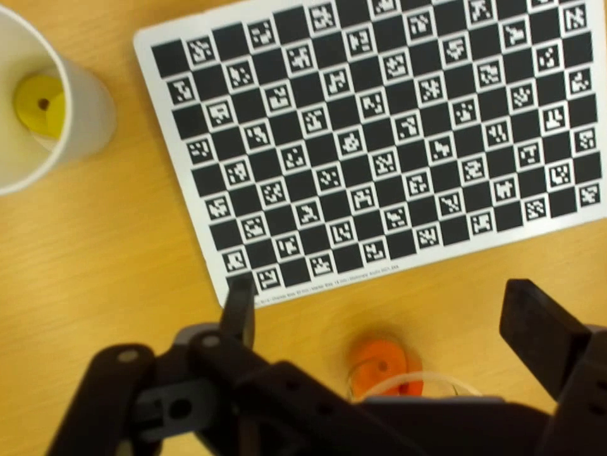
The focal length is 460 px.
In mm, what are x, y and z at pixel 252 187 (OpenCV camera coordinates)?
(-35, -28, 321)

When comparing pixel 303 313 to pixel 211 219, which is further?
pixel 303 313

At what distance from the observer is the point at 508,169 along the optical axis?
1.082 ft

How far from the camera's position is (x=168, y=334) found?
352 mm

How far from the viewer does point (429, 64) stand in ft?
1.008

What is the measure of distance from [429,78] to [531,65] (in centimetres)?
6.8

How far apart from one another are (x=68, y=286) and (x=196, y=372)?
27.5 cm

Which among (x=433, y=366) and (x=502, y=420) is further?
(x=433, y=366)

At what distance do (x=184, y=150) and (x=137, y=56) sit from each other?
6.4 centimetres

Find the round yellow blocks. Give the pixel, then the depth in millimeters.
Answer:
(31, 107), 294 millimeters

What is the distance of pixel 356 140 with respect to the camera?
31.7 centimetres

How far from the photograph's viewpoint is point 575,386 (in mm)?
92

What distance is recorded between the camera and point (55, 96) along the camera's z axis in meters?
0.297

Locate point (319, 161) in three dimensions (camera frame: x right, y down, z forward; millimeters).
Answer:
(11, -46, 319)

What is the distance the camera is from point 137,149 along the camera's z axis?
0.324 meters

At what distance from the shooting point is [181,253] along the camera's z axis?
34.0 centimetres

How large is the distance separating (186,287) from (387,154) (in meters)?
0.176

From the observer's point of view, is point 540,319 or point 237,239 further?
point 237,239
